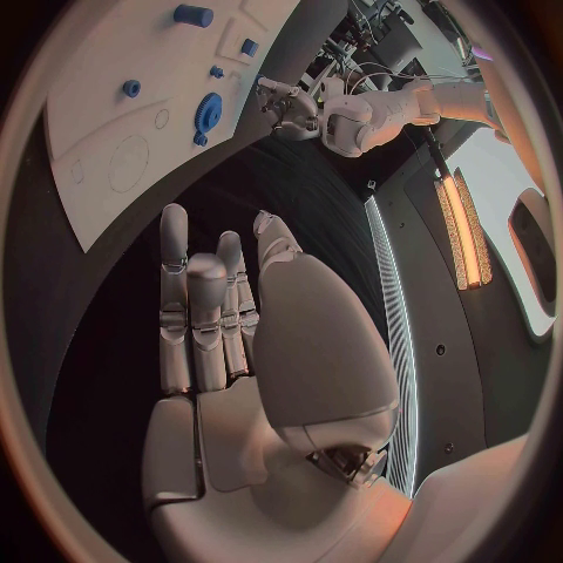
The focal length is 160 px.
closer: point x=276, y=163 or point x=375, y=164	point x=276, y=163
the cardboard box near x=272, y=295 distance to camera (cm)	Not in frame
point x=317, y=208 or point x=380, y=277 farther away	point x=380, y=277
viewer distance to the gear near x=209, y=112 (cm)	19
